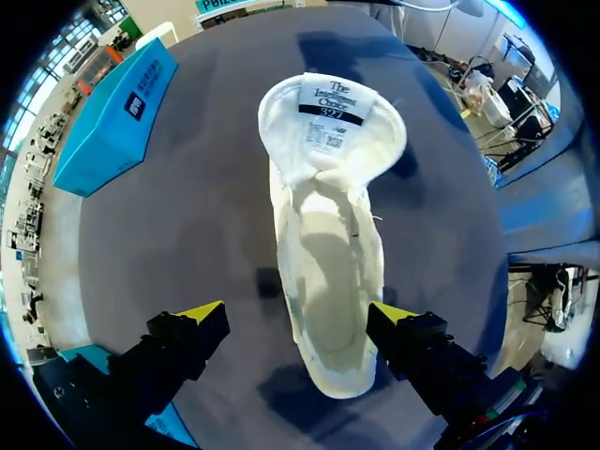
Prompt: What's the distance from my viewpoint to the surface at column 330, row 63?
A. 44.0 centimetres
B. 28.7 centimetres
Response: B.

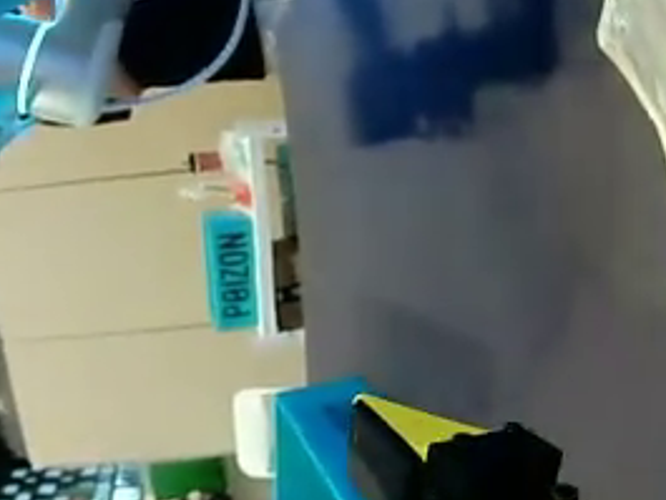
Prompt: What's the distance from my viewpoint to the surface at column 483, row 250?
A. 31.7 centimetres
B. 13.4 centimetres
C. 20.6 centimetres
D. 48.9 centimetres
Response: D.

